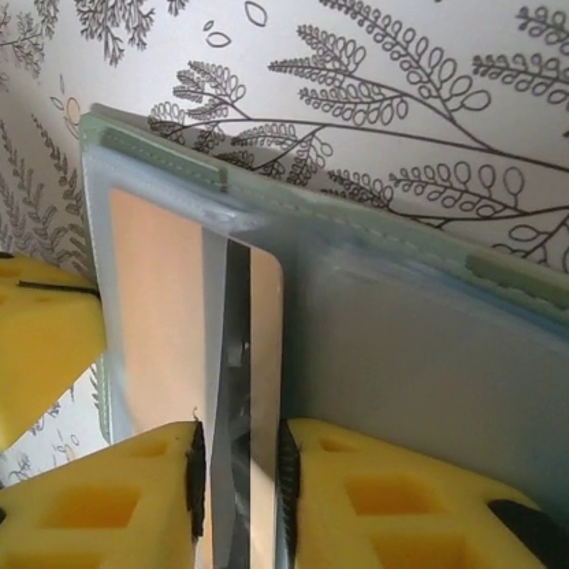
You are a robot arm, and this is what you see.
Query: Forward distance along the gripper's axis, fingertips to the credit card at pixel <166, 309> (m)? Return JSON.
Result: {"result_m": 0.03}
